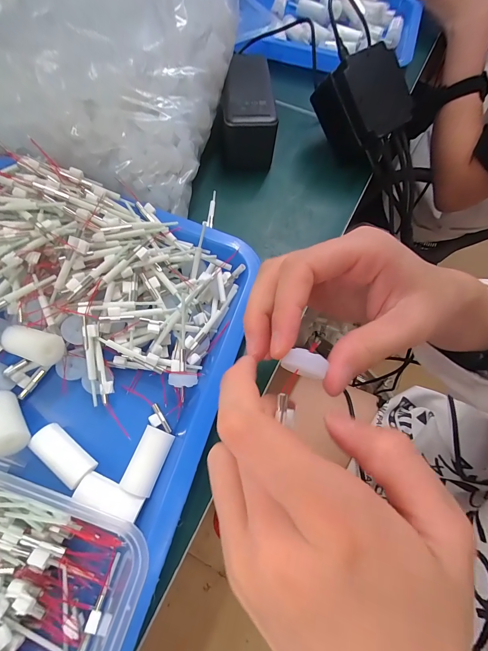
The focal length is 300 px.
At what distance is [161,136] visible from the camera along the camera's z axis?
25.4 cm

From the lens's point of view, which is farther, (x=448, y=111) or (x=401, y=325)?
(x=448, y=111)

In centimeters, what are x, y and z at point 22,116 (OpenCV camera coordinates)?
(-17.9, -16.6, 23.7)

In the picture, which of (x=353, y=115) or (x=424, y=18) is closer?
(x=353, y=115)

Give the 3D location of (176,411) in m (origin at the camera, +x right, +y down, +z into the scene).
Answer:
(-0.050, 0.064, 0.213)

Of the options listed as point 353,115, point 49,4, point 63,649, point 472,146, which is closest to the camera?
point 63,649

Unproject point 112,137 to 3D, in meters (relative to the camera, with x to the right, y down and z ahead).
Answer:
(-0.109, -0.152, 0.245)

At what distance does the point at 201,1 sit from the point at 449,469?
50.8 cm

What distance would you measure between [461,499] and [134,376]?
314mm

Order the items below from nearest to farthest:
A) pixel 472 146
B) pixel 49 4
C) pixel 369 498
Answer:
pixel 369 498 → pixel 49 4 → pixel 472 146

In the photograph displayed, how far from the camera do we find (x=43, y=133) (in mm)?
242

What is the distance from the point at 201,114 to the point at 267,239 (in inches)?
5.01

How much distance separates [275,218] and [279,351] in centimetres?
21.7

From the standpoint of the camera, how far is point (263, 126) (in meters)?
0.301

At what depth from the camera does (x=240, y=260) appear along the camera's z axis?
0.817 feet

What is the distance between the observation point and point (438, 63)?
0.523 meters

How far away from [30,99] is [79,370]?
0.695 feet

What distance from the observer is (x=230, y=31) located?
0.296m

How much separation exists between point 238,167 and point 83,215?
18.6 centimetres

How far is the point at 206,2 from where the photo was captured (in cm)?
27.0

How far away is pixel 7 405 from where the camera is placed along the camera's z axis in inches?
7.08

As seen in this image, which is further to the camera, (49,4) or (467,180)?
(467,180)

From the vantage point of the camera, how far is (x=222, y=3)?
0.278m
